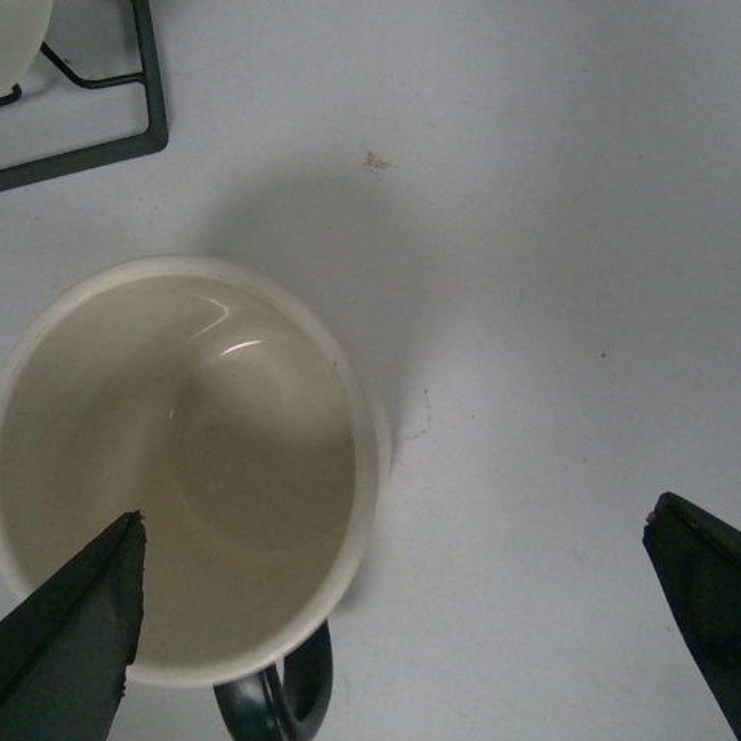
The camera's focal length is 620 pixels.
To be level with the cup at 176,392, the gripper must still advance 115 millimeters.
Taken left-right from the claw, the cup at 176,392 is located 61 millimeters left.
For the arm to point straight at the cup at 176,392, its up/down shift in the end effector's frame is 47 millimeters down.
